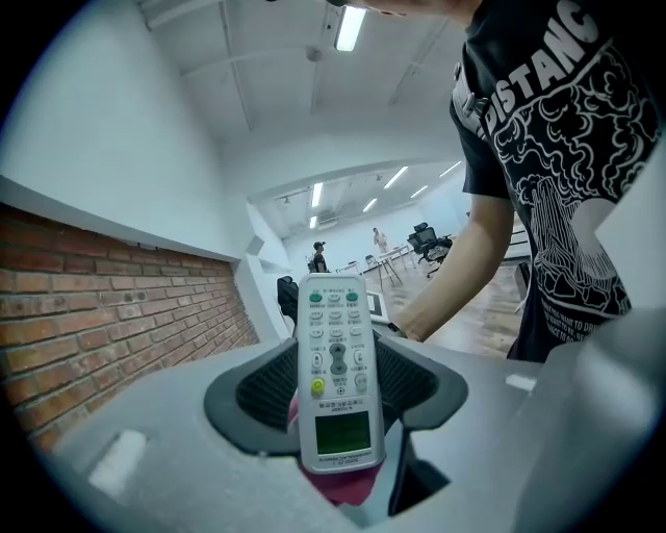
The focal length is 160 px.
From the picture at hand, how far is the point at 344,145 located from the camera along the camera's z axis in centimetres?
182.7

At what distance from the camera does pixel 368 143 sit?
1885 mm

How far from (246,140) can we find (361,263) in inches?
146.46

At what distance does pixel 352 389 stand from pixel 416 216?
507.2 cm

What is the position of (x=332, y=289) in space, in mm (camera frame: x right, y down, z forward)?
(-2, 18, 97)

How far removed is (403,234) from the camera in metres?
4.283

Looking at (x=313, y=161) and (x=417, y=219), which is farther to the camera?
(x=417, y=219)

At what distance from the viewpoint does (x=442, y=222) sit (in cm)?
364.5

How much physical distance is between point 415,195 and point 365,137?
3.001m

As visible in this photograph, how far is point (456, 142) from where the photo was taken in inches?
87.32

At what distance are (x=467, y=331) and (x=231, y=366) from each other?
1.789 meters

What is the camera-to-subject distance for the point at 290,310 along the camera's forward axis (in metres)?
2.486

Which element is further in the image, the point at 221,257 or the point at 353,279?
the point at 221,257

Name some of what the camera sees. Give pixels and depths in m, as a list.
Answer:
- remote control (335, 364): 0.079 m

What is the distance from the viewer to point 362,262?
4.316 m

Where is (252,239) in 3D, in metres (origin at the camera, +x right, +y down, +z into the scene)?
(-0.871, -0.231, 1.523)

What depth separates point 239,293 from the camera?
1.421 metres

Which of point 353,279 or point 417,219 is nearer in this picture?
point 353,279
